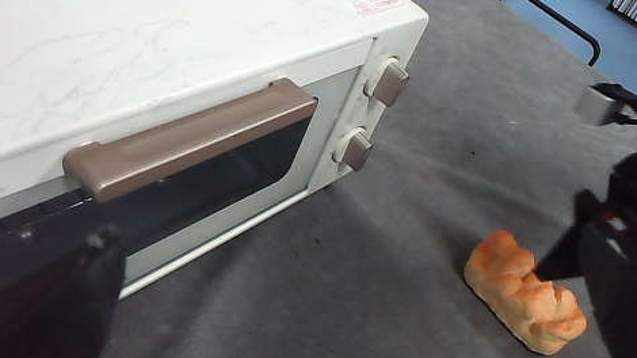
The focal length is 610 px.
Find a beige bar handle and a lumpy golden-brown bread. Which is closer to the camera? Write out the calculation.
Beige bar handle: at (114, 170), depth ≈ 27.0 cm
Lumpy golden-brown bread: at (541, 313), depth ≈ 49.1 cm
Comparison: 27.0 < 49.1
Closer to the camera: beige bar handle
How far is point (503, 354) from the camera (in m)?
0.503
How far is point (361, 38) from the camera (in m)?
0.404
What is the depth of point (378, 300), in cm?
50.0
